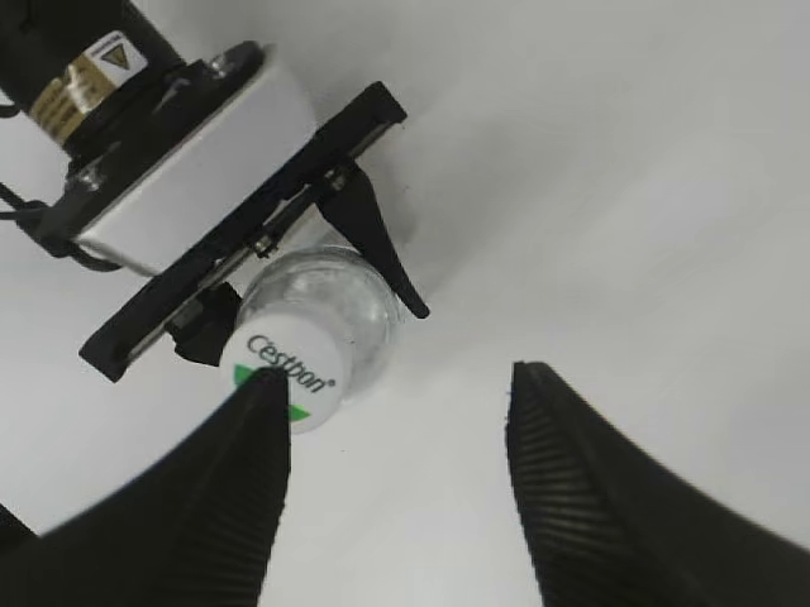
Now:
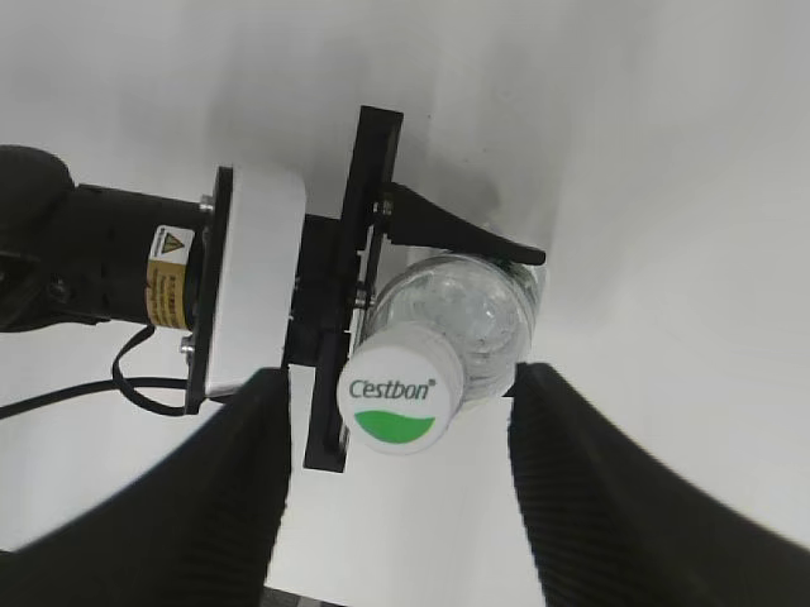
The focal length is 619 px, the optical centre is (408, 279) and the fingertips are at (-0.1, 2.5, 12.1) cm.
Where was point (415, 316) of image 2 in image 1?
[325, 303]
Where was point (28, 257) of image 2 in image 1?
out of view
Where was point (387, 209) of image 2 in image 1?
[338, 184]
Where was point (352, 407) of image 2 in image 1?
[239, 357]
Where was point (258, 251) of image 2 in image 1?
[237, 148]
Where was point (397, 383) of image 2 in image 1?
[300, 363]
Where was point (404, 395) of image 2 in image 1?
[298, 377]
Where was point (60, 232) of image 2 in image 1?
out of view
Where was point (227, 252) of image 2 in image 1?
[207, 126]
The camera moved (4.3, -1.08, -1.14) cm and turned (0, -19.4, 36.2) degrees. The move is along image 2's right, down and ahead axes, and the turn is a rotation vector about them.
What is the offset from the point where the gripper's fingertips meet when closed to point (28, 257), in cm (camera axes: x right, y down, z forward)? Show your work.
Match in image 1: out of view, so can't triangulate
Depth ≈ 24.8 cm
Right of the camera ≈ -15.0 cm
Down from the camera ≈ -0.9 cm
Offset = (right, down, depth) - fingertips = (-15.0, -0.9, 24.8) - (-0.1, 2.5, 12.1) = (-14.9, -3.4, 12.7) cm
If I closed now, would that point be between the fingertips? no
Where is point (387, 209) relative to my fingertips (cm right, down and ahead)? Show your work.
Match in image 1: (338, 184)
Lens distortion: small
Without the rotation = (338, 184) rotated by (0, 19.4, -36.2) degrees = (493, 179)
Shift in x = 493 - 387 = 106 px
Pixels from centre = 493 - 408 = 85 px
Depth = (focal length * move right - pixels from centre * move ahead) / shift = (619 * 4.3 - 85 * (-1.14)) / 106 = (2661.7 - (-96.9)) / 106 = 2758.6 / 106 = 26.0 cm
Right of the camera = (x - centre x) * depth / focal length = (387 - 408) * 26.0 / 619 = -0.9 cm
Down from the camera = (y - centre y) * depth / focal length = (209 - 279) * 26.0 / 619 = -2.9 cm
Offset = (right, down, depth) - fingertips = (-0.9, -2.9, 26.0) - (-0.1, 2.5, 12.1) = (-0.8, -5.4, 13.9) cm
If I closed now, would that point be between the fingertips? no
